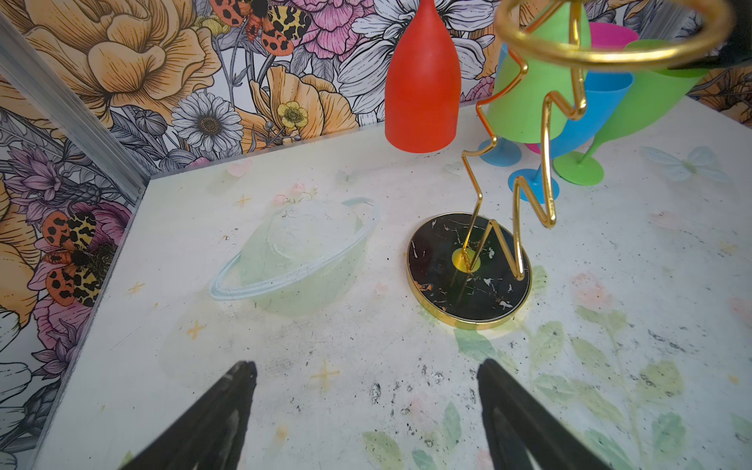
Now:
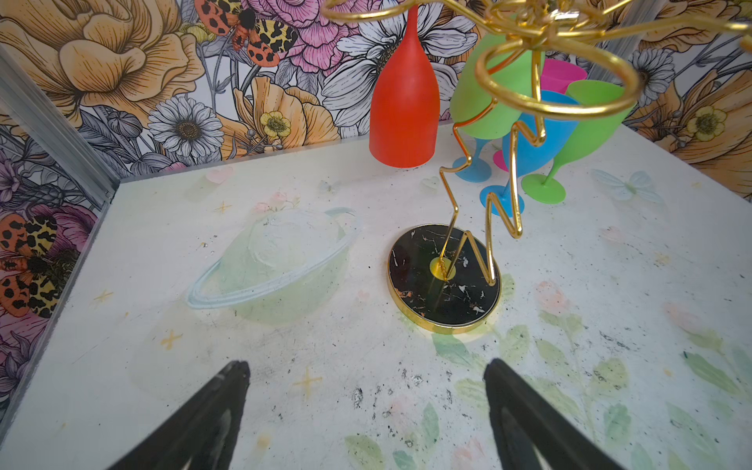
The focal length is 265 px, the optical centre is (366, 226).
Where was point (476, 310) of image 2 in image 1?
[502, 305]
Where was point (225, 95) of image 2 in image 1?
[242, 88]
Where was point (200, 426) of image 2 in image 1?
on the gripper
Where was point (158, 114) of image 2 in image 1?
[180, 110]
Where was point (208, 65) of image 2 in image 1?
[225, 58]
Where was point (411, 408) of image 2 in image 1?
[432, 407]
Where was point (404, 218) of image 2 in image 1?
[425, 207]
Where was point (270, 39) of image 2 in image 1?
[284, 26]
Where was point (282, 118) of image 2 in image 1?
[299, 108]
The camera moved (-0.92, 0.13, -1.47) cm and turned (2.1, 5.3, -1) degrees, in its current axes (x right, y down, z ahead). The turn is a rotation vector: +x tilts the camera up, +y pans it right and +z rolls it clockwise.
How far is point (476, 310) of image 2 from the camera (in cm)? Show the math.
Match in image 1: (502, 305)
Lens distortion: small
With the camera's turn undone = (502, 305) rotated by (-2.1, -5.3, 1) degrees = (472, 314)
Shift in x = 472 - 476 = -4 px, too small to triangulate
Estimated depth ~ 33.0 cm
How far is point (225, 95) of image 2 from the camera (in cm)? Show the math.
Match in image 1: (242, 88)
Lens distortion: small, but non-square pixels can throw off triangulation
Estimated depth ~ 50.6 cm
